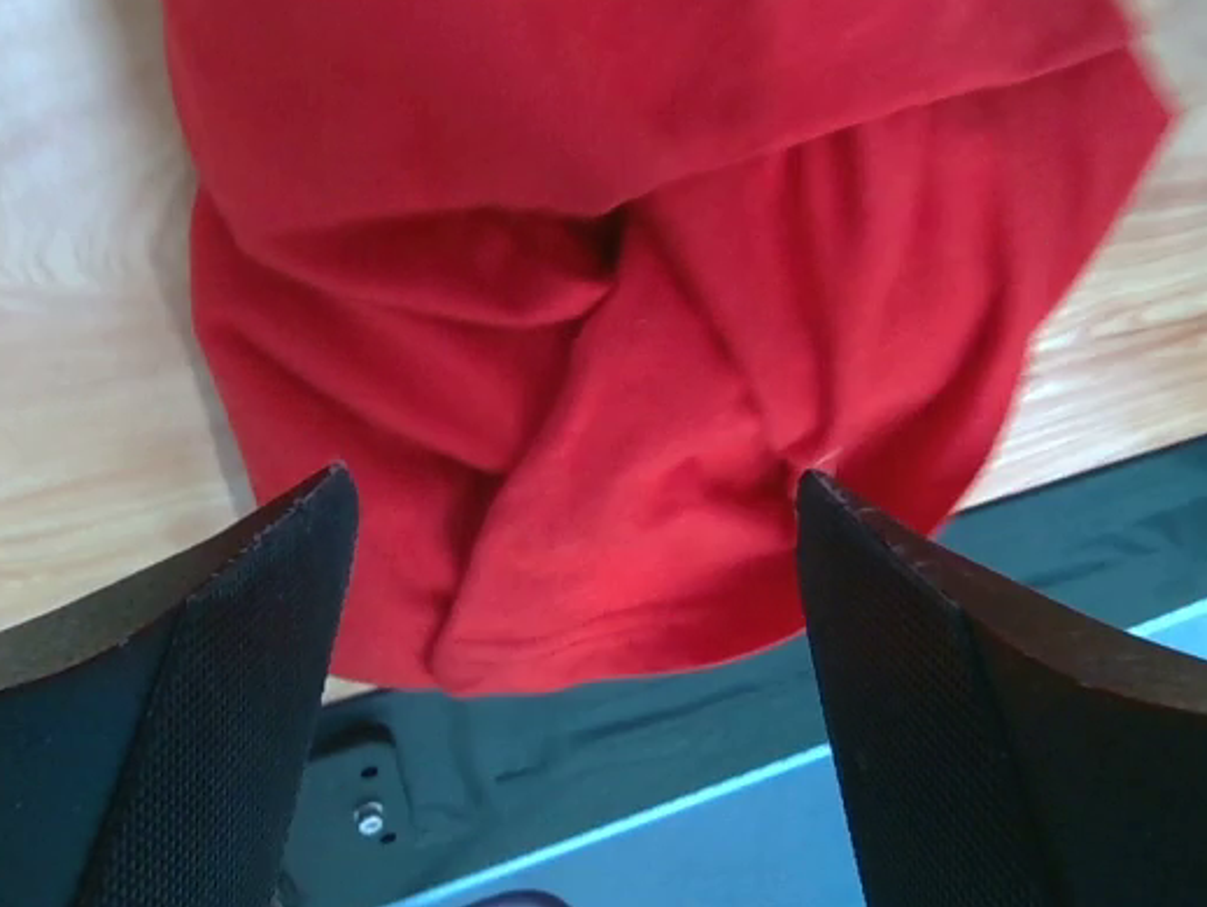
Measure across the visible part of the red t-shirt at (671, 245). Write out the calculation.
Physical size: about 21.9 cm
Endpoints: (192, 245), (1098, 245)
Size in the image = 1098 - 192 = 906 px
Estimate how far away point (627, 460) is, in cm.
21.2
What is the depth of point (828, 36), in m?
0.188
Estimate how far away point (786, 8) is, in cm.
18.6
